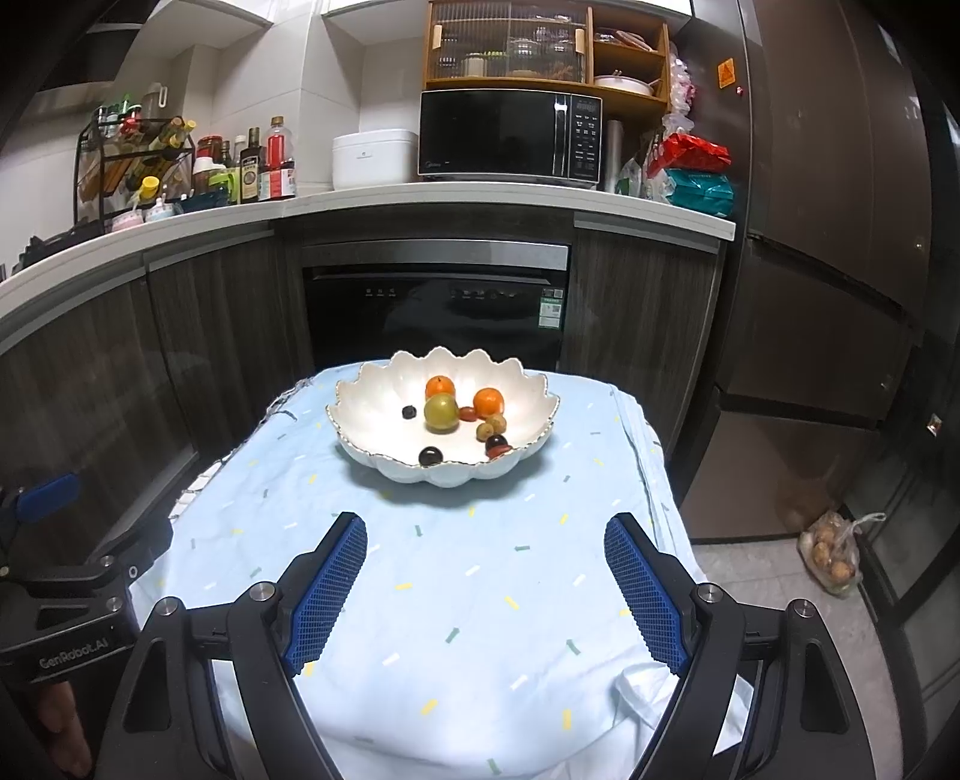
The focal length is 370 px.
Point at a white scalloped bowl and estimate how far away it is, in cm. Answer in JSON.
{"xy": [375, 434], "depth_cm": 46.6}
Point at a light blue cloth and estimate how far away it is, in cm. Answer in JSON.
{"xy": [485, 635], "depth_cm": 25.2}
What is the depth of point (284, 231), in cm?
66.0
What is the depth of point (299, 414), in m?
0.512
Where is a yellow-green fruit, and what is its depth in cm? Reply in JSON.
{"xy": [441, 413], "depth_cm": 46.7}
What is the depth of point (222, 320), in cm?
54.5
